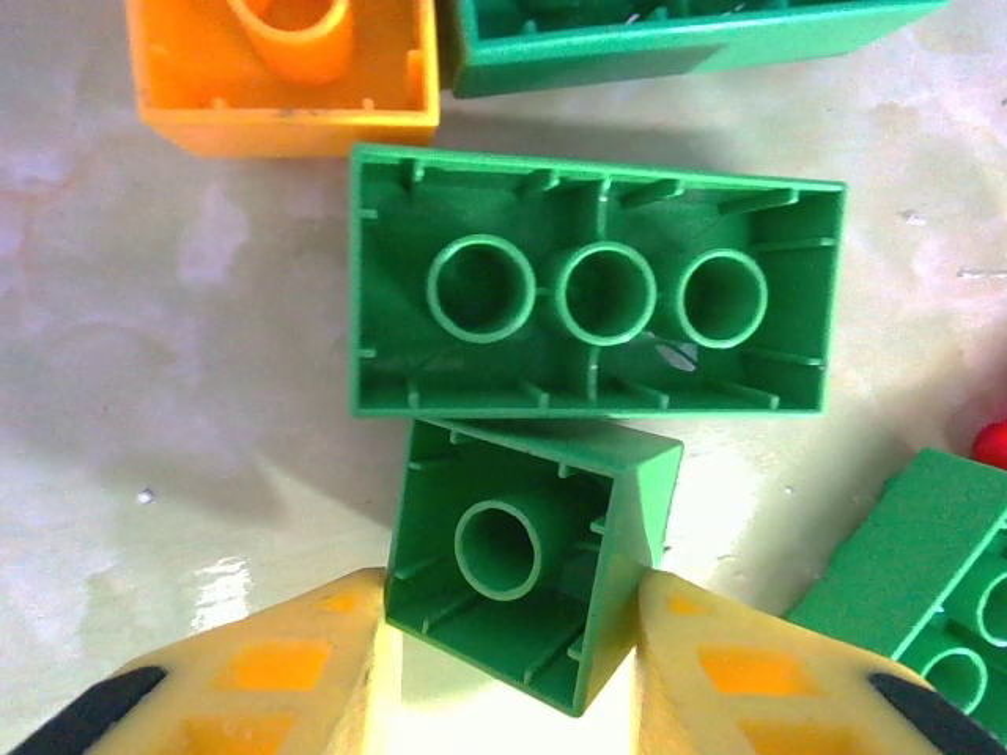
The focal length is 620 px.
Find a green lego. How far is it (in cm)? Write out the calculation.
Position in the image: (483, 519)
Opposite edges: (396, 530), (639, 579)
Size in pixels = √((639 - 396)² + (579 - 530)²) = 248 px
Real size ≈ 3.4 cm
Depth = focal length · real size / size in pixels = 620 · 3.4 / 248 = 8.5 cm
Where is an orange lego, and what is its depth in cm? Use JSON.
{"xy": [239, 77], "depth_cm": 8.2}
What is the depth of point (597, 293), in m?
0.091
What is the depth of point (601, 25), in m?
0.073
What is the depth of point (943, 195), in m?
0.110
